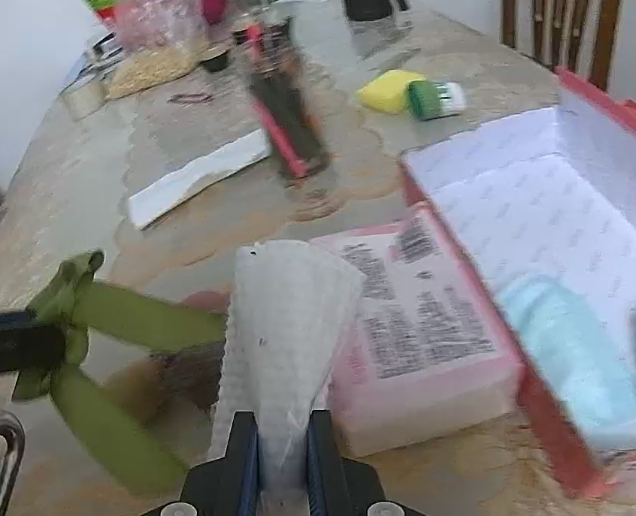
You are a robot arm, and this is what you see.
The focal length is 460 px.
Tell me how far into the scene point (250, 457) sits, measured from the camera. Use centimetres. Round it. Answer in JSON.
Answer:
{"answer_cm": 10}
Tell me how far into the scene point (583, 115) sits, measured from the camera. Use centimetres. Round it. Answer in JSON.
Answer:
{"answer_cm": 33}
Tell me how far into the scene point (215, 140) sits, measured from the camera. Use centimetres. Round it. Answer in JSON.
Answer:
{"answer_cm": 56}
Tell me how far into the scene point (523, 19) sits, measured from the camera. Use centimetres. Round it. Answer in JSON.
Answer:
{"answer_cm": 104}
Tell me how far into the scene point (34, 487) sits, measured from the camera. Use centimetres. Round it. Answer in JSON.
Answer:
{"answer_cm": 27}
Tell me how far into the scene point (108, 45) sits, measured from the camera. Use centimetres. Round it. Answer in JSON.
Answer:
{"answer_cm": 102}
